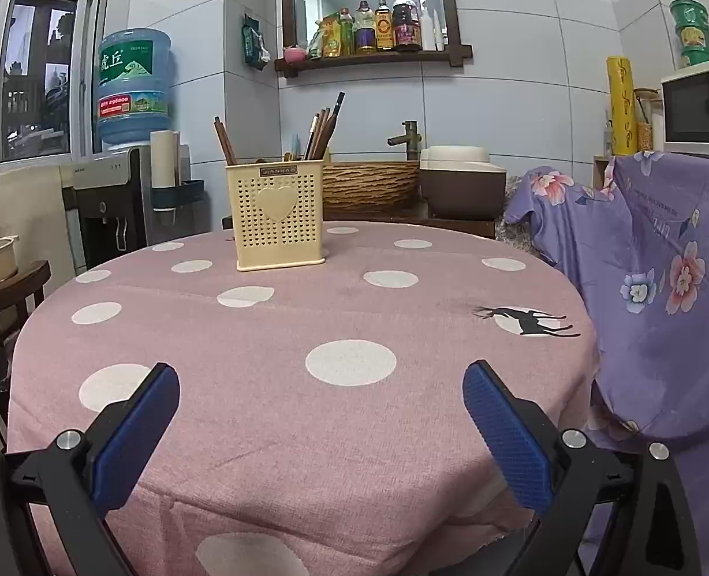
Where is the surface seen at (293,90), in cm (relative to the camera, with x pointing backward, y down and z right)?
(-126.7, -80.1, -23.7)

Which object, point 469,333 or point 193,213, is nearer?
point 469,333

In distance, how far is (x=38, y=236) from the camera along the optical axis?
76.7 cm

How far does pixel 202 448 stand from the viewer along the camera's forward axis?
180 millimetres

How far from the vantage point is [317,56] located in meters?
1.115

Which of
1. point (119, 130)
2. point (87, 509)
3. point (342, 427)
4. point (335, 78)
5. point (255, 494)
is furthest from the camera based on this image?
point (335, 78)

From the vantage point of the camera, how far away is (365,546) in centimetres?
14.2

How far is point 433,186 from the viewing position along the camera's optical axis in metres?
0.848

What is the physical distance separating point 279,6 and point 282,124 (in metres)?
0.548

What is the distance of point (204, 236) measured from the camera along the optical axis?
2.436 feet

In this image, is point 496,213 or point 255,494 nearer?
point 255,494

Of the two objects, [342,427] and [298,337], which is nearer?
[342,427]

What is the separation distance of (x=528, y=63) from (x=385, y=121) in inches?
24.61

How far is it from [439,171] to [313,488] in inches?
31.25

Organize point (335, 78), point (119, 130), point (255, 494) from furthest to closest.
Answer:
point (335, 78), point (119, 130), point (255, 494)

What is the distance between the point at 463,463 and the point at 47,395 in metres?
0.303

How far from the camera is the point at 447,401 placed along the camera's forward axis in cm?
22.4

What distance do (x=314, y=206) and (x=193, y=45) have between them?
92.9 cm

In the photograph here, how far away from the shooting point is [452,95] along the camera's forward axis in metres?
1.144

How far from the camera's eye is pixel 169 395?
9.8 centimetres

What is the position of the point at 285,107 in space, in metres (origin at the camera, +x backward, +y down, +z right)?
(-1.298, -0.738, -0.272)

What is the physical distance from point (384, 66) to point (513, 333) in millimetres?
1225

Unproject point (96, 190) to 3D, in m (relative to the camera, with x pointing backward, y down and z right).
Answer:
(-0.840, -0.289, -0.781)
